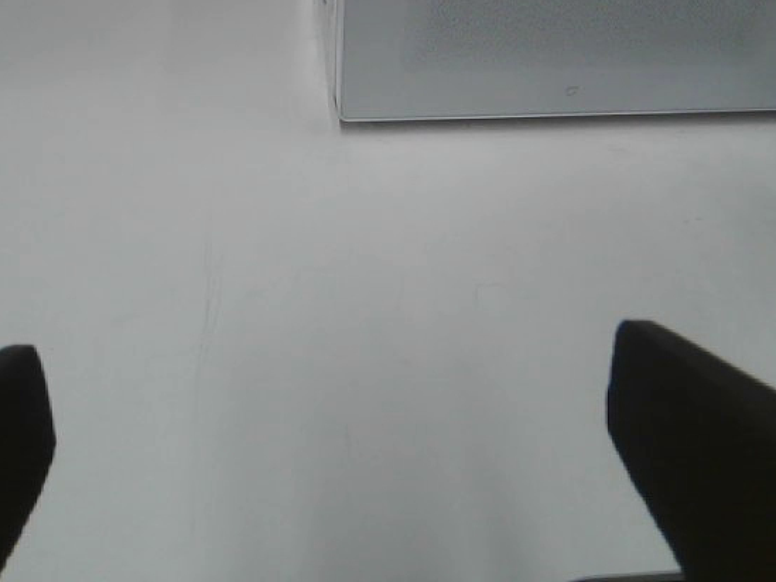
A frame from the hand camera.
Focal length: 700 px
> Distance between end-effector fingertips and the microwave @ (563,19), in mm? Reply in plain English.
The Euclidean distance from the gripper fingertips to the microwave @ (563,19) is 426 millimetres.
